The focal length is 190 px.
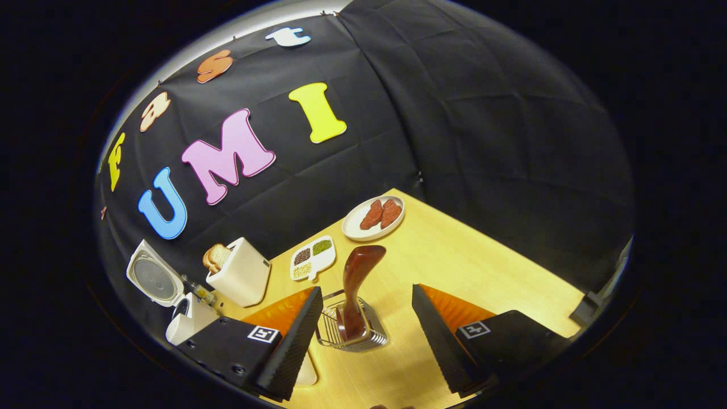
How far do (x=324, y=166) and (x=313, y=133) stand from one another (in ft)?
0.513

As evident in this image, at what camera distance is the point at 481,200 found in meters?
0.665

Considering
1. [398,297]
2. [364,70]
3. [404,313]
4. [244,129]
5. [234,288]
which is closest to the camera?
[404,313]

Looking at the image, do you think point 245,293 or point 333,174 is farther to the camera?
point 333,174

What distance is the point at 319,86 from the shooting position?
57.7 centimetres

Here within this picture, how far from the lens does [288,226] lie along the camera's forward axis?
70.2 cm

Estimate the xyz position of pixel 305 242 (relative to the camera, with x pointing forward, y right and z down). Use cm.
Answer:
(61.5, -21.2, 13.9)

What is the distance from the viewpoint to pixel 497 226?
65.2cm

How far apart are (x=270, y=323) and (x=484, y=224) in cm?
88.0

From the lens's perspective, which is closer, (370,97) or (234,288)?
(234,288)

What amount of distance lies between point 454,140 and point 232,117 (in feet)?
2.949

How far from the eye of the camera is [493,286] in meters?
0.217

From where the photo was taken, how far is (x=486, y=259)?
27.0 centimetres

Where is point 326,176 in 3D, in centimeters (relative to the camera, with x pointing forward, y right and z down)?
(70.7, -15.4, -14.3)

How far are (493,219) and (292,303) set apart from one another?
823mm

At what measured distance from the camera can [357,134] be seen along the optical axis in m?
0.705

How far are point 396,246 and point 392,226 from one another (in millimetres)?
63

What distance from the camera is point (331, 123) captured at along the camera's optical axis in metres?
0.651

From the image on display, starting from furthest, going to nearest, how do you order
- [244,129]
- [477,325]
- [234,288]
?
[244,129] → [234,288] → [477,325]

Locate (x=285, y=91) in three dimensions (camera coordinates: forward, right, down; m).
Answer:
(0.535, -0.320, -0.537)

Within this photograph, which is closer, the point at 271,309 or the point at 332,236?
the point at 271,309

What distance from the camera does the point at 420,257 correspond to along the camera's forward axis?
35.4 cm

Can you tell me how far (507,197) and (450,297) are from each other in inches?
26.46
